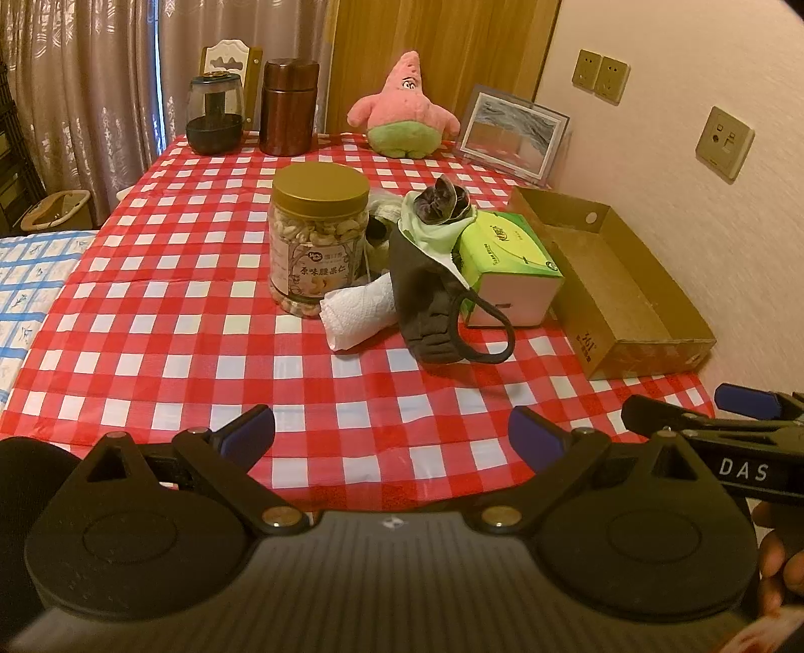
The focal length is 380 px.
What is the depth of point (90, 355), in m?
0.29
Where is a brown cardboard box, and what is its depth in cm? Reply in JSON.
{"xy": [629, 323], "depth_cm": 45.0}
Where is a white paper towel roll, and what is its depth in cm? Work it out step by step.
Location: (353, 314)
Endpoints: (323, 325), (393, 302)
Apparent span = √((393 - 323)² + (325 - 302)²) = 74 px
Actual span ≈ 7.1 cm
Depth = focal length × actual span / apparent span = 380 × 7.1 / 74 = 36.5 cm
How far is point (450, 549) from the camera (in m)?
0.05
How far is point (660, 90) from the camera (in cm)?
40.9
